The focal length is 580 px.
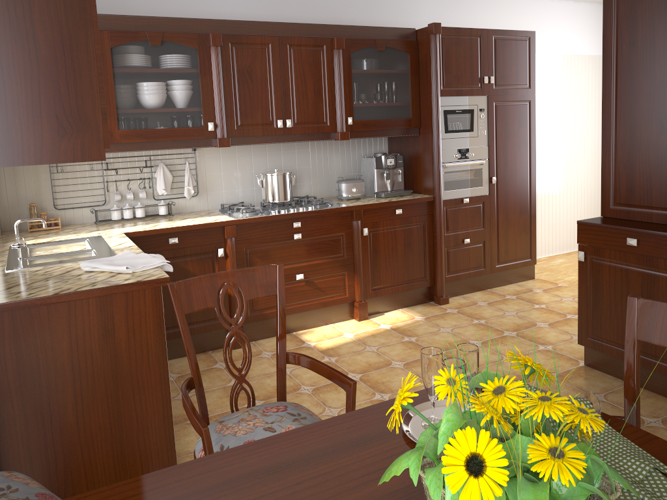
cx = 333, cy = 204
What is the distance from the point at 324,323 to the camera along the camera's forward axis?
394cm

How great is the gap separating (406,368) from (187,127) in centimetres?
190

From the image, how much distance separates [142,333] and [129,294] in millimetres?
156

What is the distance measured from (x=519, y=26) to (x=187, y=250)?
12.1 feet

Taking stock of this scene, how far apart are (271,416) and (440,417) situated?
0.52 metres

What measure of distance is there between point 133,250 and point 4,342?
32.1 inches

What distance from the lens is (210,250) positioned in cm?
350

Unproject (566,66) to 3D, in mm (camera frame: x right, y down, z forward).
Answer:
(2252, -1328, 5569)

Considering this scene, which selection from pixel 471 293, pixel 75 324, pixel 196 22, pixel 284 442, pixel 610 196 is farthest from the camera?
pixel 471 293

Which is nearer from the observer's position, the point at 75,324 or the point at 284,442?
the point at 284,442

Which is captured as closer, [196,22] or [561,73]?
[196,22]

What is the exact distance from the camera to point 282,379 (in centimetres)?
167

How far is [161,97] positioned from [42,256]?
121 centimetres

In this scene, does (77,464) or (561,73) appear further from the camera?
(561,73)

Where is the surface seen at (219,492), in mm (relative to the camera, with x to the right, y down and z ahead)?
(-183, 462, 922)

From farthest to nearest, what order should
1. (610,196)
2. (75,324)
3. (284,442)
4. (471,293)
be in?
(471,293), (610,196), (75,324), (284,442)

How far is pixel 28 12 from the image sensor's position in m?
1.88

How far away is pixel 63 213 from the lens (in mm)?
3628

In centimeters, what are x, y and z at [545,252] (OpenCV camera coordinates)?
(209, 48, 566)

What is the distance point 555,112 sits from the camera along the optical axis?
5557 millimetres

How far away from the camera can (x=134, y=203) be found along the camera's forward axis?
382cm

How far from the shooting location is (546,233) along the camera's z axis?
5649mm

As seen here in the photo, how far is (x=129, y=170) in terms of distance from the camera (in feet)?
12.4
